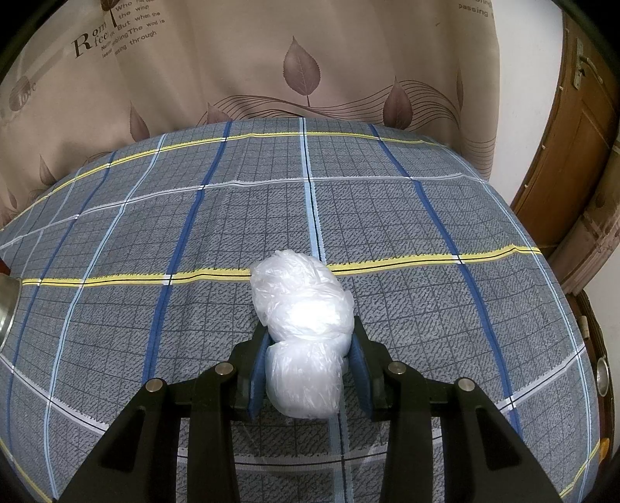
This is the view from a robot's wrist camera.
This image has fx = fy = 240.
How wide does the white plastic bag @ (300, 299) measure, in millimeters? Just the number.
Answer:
33
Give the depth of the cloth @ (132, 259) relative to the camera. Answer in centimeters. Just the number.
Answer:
15.6
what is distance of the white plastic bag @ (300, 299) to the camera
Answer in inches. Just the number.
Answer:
3.9
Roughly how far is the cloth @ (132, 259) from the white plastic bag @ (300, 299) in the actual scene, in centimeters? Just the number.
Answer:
15.3
